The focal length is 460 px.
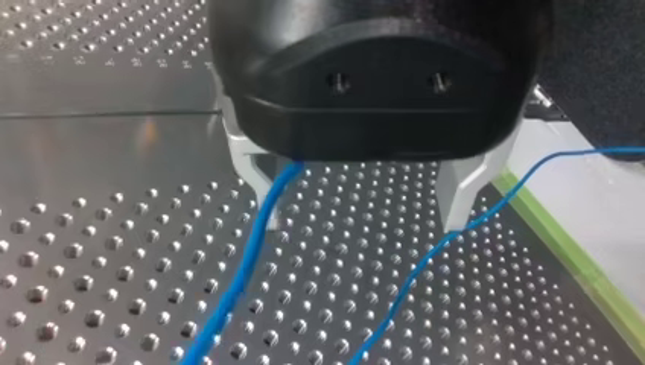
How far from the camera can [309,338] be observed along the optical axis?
268 millimetres

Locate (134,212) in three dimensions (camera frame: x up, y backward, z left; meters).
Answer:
(-0.009, -0.270, 0.113)

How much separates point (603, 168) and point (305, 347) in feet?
1.83

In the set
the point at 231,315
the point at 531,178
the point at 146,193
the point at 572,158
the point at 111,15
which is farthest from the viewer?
the point at 572,158

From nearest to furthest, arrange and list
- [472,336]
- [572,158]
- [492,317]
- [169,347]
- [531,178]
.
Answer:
[169,347]
[472,336]
[492,317]
[531,178]
[572,158]

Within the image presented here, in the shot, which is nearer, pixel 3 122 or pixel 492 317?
pixel 3 122

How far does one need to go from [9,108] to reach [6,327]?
142 millimetres

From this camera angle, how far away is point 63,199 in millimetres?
256

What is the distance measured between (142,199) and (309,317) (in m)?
0.12

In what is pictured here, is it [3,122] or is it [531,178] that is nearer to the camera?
[3,122]

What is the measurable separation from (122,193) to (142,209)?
0.047 ft

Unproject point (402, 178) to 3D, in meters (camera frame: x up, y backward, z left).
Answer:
(0.016, -0.411, -0.066)

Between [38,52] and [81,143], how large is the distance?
0.09 metres

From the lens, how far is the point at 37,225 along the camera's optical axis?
0.787 feet

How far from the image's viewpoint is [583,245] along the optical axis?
1.586 feet

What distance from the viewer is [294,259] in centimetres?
30.2

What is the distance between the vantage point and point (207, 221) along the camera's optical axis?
0.947 ft

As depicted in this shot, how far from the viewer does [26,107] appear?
0.28 meters

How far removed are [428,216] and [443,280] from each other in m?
0.06

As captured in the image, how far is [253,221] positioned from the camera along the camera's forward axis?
30.6cm

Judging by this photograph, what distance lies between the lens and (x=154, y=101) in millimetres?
336

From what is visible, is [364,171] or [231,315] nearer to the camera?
[231,315]

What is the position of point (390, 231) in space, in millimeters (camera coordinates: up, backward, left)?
(-27, -357, -48)
